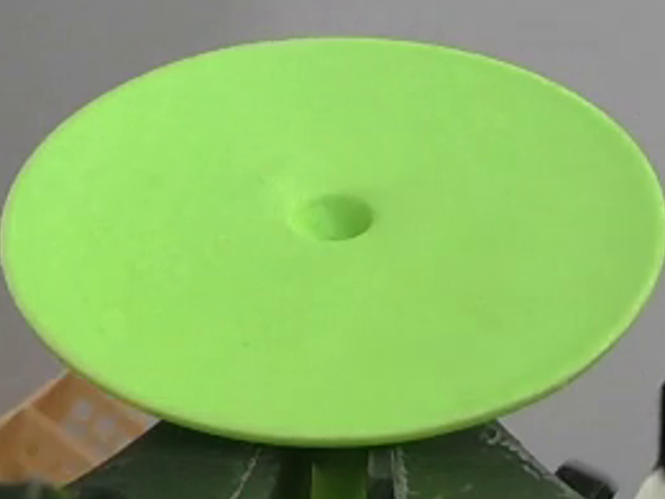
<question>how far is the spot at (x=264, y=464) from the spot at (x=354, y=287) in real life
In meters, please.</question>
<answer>Approximately 0.021 m.</answer>
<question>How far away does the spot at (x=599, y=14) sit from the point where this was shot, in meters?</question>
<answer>I'd estimate 0.720 m.</answer>
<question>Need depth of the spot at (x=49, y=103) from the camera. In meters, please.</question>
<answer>Depth: 0.839 m.</answer>
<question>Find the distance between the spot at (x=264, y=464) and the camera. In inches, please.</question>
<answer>I'd estimate 3.4 in.</answer>
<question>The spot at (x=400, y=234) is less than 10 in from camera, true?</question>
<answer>Yes</answer>
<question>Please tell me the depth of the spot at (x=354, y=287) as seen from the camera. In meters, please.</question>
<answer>0.100 m, roughly.</answer>
